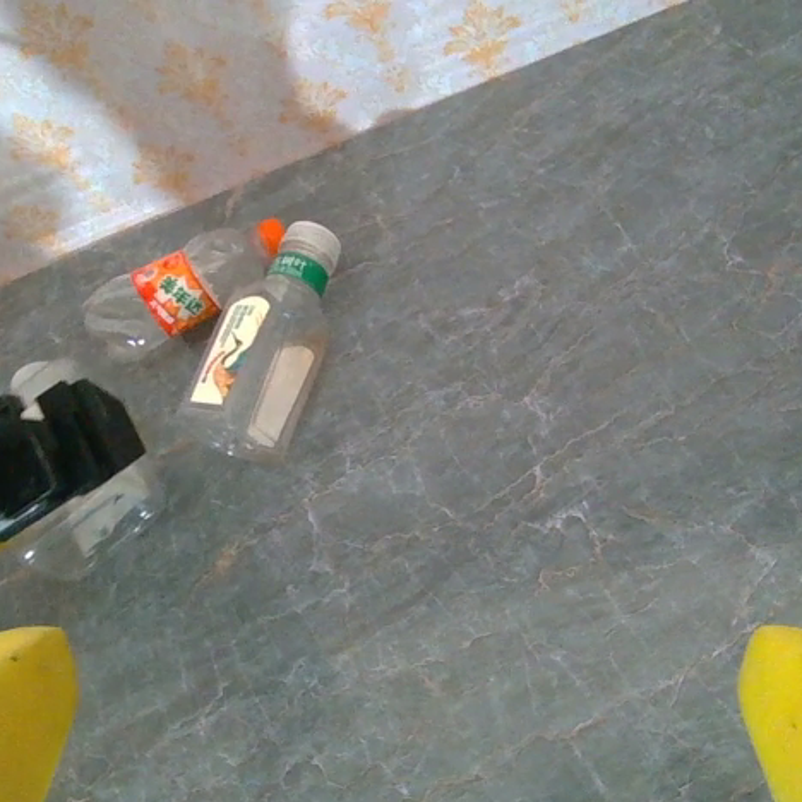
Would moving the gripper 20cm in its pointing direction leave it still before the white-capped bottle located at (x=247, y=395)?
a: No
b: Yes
b

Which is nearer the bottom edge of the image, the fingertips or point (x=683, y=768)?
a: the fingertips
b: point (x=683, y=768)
b

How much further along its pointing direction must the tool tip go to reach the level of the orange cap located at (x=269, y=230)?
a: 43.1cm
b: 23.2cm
a

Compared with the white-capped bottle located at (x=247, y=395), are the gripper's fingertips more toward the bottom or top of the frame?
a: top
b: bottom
b

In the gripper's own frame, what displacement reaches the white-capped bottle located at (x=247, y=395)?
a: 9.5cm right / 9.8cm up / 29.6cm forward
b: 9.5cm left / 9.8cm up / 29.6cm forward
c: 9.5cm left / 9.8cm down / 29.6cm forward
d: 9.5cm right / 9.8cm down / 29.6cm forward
c

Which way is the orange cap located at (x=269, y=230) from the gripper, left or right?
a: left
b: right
a

